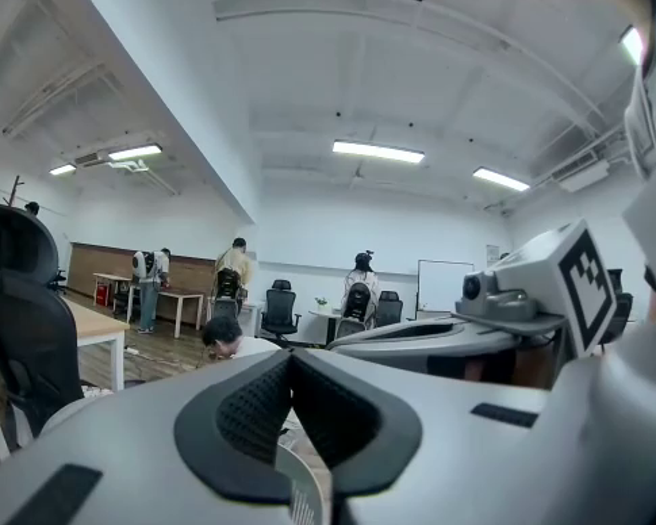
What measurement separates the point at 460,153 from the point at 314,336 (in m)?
3.85

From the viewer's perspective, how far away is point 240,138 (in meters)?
2.07

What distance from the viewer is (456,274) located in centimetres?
350.4

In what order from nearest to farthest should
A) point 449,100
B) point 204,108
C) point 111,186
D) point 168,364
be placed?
point 204,108 < point 168,364 < point 449,100 < point 111,186

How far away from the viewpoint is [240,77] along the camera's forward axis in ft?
5.44

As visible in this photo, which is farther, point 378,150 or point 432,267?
point 432,267

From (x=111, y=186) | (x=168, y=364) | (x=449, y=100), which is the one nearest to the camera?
(x=168, y=364)

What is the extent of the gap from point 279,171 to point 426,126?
2.38 metres

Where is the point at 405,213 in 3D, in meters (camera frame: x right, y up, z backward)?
(1.468, 0.914, -3.769)

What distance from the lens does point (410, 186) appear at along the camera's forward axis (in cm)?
356.4

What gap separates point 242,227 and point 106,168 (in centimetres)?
341.7

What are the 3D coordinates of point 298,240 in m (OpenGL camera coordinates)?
(-0.503, 0.383, -3.437)

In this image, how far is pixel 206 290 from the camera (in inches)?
124.90

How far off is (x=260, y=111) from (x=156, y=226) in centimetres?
296.7

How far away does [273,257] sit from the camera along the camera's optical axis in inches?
131.74

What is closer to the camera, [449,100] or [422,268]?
[449,100]

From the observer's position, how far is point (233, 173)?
6.717ft

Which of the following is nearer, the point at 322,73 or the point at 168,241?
the point at 322,73

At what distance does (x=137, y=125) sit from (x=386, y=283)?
16.025 feet

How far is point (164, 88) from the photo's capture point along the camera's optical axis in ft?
2.41

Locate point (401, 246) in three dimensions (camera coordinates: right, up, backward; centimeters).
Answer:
(132.7, 27.4, -368.4)

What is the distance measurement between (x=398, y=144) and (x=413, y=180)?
86.0 cm

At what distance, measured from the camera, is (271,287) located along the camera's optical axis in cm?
332.4
